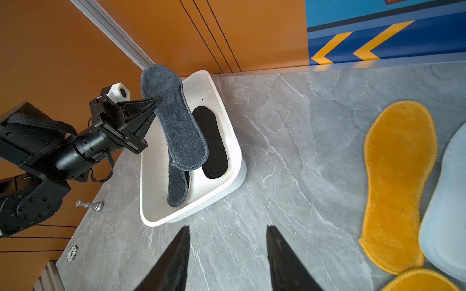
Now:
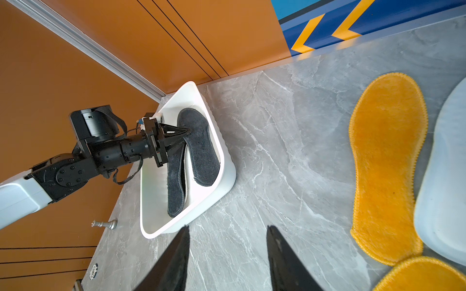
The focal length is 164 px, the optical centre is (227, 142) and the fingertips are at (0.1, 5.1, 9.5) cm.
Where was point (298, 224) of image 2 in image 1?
[307, 228]
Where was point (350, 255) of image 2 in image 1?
[356, 261]
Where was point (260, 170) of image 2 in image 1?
[271, 171]
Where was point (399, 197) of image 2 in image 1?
[408, 214]
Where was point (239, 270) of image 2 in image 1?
[244, 265]
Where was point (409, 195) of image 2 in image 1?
[416, 214]
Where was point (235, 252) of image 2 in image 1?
[240, 248]
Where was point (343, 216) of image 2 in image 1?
[352, 225]
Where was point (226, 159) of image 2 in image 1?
[237, 157]
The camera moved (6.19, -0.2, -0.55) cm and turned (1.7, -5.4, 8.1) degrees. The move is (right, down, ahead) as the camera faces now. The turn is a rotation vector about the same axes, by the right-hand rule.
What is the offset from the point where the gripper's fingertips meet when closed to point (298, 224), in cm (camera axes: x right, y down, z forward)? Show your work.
In image 1: (307, 228)
Lens distortion: small
Corrected for the turn = (307, 228) rotated by (-1.7, 5.4, -8.1) degrees = (341, 225)
Parallax in x = 341 - 298 = 43 px
Pixels from centre = 341 - 227 = 114 px
Depth = (focal length · move right - pixels from centre · move ahead) / parallax = (164 · 6.19 - 114 · (-0.55)) / 43 = (1015.16 - (-62.7)) / 43 = 1077.86 / 43 = 25.1 cm
Right of the camera ≈ 10.8 cm
Down from the camera ≈ 11.9 cm
Offset = (right, down, depth) - fingertips = (10.8, 11.9, 25.1) - (0.1, 5.1, 9.5) = (10.7, 6.8, 15.6) cm
Between the fingers? no
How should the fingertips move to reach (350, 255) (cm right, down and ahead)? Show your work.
In image 1: (356, 261)
Lens distortion: small
Corrected for the turn = (356, 261) rotated by (-1.7, 5.4, -8.1) degrees = (405, 257)
Parallax in x = 405 - 350 = 55 px
Pixels from centre = 405 - 227 = 178 px
Depth = (focal length · move right - pixels from centre · move ahead) / parallax = (164 · 6.19 - 178 · (-0.55)) / 55 = (1015.16 - (-97.9)) / 55 = 1113.06 / 55 = 20.2 cm
Right of the camera ≈ 15.2 cm
Down from the camera ≈ 13.1 cm
Offset = (right, down, depth) - fingertips = (15.2, 13.1, 20.2) - (0.1, 5.1, 9.5) = (15.1, 8.0, 10.7) cm
Between the fingers? no
